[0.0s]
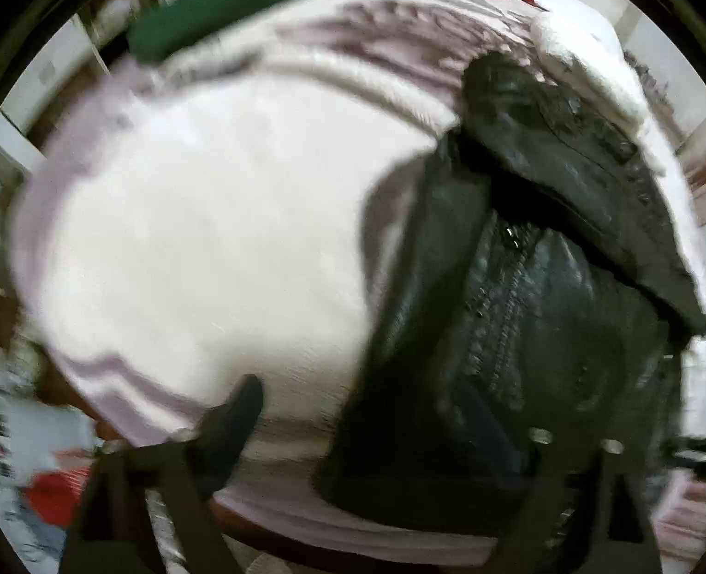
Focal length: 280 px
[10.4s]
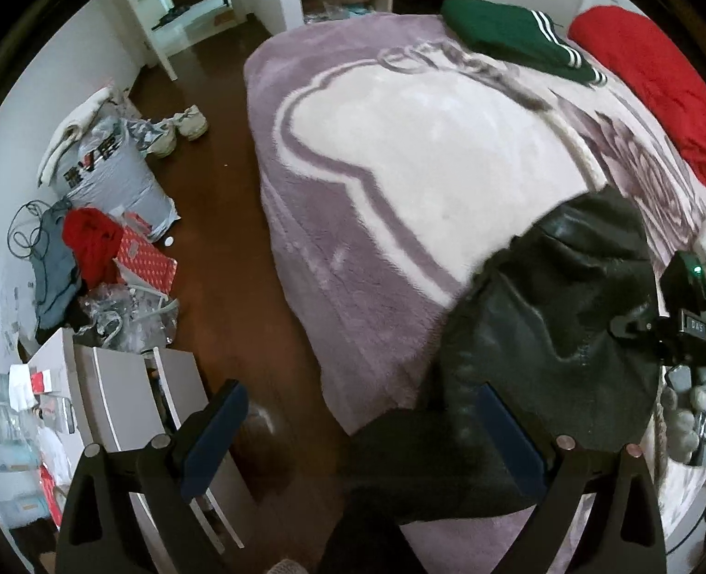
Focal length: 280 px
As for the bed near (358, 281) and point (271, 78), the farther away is point (271, 78).
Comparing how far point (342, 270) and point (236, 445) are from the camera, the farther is point (236, 445).
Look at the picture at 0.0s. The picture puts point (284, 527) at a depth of 13.6 cm.
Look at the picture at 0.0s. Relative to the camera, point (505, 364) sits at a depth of 15.8 cm.
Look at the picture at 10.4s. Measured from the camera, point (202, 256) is 78.0 cm away.
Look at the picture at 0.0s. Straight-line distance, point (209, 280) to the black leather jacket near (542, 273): 24.1 cm.
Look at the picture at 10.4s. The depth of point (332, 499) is 55.4 cm.
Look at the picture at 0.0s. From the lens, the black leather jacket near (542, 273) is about 18.0 cm away.
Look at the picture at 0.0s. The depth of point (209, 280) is 17.3 cm.
